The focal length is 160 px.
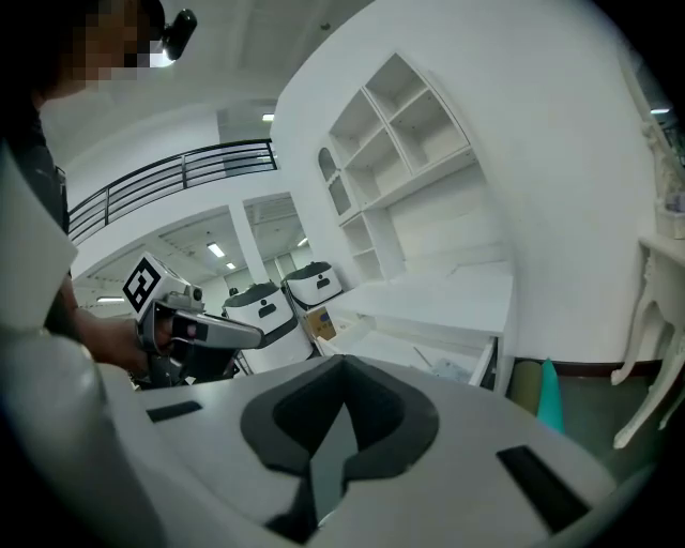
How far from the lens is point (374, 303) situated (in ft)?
2.623

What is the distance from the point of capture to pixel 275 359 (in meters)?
1.271

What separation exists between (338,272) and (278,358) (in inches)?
47.57

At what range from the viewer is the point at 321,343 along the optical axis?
0.653 meters

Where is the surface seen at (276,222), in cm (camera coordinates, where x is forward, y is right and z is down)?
(376.8, -167.6, -132.8)

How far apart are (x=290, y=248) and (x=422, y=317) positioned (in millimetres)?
4721

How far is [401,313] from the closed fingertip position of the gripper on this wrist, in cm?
53.9

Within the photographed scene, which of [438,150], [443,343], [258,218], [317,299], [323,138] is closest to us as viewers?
[443,343]

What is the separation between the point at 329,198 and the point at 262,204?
2.142m

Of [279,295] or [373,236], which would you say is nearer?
[373,236]

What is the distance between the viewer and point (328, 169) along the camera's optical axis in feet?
3.694

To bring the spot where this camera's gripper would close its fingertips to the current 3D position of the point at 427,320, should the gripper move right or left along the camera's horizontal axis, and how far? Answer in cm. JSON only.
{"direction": "right", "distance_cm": 27.2}

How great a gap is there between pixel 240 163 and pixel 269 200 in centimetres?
91.9

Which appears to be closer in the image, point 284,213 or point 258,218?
point 258,218

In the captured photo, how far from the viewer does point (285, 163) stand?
219.8cm

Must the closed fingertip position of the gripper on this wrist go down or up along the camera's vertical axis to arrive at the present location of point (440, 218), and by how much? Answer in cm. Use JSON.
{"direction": "up", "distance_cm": 38.4}

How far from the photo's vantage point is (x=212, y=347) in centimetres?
14.2

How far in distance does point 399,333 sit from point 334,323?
539 mm

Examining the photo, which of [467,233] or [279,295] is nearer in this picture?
[467,233]

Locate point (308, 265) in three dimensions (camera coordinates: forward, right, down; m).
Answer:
(1.745, -0.383, -0.101)

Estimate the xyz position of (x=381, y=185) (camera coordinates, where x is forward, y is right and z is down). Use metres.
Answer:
(1.068, 0.273, -0.648)

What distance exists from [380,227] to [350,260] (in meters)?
0.734

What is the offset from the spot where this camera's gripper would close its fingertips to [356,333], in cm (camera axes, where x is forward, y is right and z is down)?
(64.2, 7.0, 22.6)

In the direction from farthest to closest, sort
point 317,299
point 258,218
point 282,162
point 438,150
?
point 258,218
point 282,162
point 317,299
point 438,150

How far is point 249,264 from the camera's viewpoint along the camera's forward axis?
2.096m

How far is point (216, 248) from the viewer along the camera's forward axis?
3.099 m

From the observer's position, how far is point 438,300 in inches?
22.08
